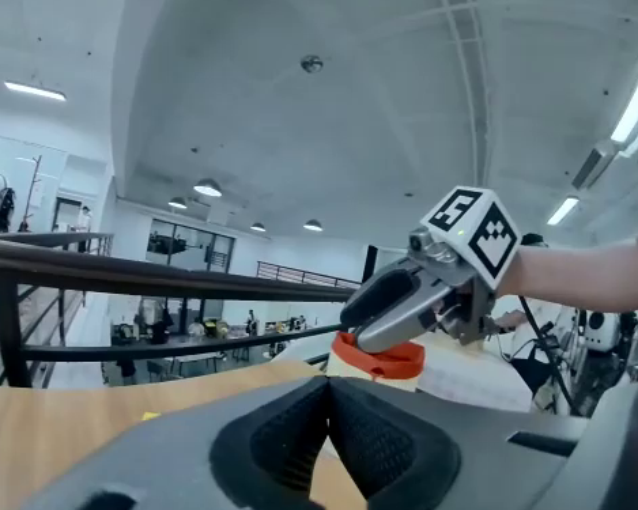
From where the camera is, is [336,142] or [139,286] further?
[336,142]

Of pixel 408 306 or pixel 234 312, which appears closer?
pixel 408 306

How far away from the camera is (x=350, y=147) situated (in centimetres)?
367.9

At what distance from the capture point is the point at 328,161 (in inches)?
166.08

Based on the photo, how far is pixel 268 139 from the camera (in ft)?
12.152

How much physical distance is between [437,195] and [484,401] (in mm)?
4979

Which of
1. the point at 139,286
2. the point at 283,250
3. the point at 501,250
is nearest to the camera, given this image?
the point at 501,250

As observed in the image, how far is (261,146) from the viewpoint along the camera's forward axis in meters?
3.917

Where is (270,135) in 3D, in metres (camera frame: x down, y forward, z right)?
(-2.262, 3.595, -0.919)

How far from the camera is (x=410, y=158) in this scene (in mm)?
3611

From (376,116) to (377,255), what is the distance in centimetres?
419.0

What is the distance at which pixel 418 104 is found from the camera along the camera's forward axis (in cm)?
239.6

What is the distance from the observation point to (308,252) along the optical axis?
6.840m

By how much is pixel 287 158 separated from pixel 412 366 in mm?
4656

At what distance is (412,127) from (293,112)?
190.0 cm

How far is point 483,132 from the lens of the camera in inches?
90.35

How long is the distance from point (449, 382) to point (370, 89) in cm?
328.0

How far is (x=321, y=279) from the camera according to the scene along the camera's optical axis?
643.4 cm

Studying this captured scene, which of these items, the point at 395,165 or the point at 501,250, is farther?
the point at 395,165

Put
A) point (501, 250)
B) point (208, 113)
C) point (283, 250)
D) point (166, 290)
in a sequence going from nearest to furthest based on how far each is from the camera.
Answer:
1. point (501, 250)
2. point (166, 290)
3. point (208, 113)
4. point (283, 250)

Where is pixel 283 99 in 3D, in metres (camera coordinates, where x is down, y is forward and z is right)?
(-2.366, 2.759, -0.542)

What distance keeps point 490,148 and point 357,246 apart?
4359mm

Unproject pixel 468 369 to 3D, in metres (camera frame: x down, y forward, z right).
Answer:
(0.585, 0.829, 0.785)
